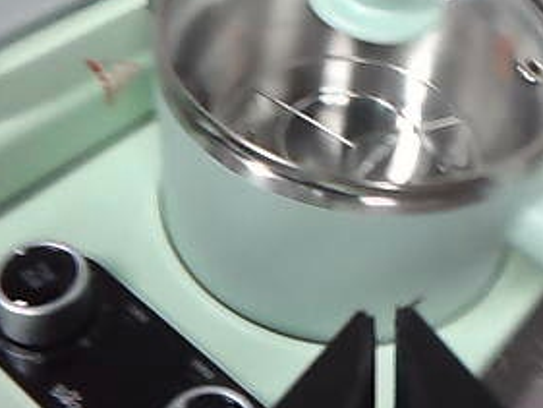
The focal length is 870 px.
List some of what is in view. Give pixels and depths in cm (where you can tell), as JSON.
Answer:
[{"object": "glass lid", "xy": [360, 57]}, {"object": "small steamer", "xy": [325, 231], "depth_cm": 28.6}]

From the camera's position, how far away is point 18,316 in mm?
317

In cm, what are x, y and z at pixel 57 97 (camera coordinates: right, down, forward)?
(-8.6, -4.4, 36.6)

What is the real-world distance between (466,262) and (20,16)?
191mm

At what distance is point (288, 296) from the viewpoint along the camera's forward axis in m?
0.320

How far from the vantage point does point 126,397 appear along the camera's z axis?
31.8 cm

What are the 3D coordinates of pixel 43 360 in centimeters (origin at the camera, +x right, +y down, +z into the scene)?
(-7.9, 5.4, 32.6)

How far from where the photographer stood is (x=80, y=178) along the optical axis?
1.249ft

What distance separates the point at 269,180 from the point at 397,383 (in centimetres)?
17.3

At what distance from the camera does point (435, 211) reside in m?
0.280

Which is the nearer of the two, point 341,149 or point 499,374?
point 341,149

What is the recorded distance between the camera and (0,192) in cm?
36.1

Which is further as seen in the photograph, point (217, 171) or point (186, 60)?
point (186, 60)

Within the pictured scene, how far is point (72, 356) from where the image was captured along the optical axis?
327mm

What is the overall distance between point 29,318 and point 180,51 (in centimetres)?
10.7

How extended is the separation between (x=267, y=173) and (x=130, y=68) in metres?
0.131

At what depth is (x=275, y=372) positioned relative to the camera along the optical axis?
0.329 m

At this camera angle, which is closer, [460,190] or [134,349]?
[460,190]
